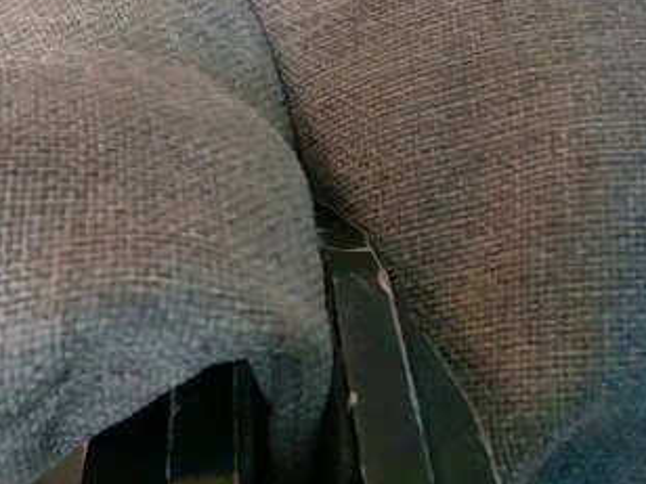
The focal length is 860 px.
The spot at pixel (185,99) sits 77 millimeters from the camera.
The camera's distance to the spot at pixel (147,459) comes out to 67 millimeters.
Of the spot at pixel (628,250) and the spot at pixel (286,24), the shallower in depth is the spot at pixel (628,250).
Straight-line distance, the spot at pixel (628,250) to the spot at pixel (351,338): 28 millimeters.
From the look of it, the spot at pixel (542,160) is 86 millimeters from the camera.
